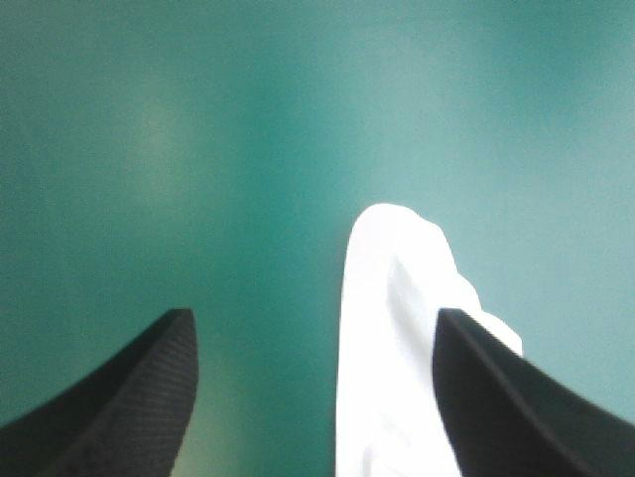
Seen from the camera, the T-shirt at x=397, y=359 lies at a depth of 25.8 cm.
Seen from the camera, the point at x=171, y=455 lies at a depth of 10.3 cm.
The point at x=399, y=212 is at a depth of 27.6 cm.
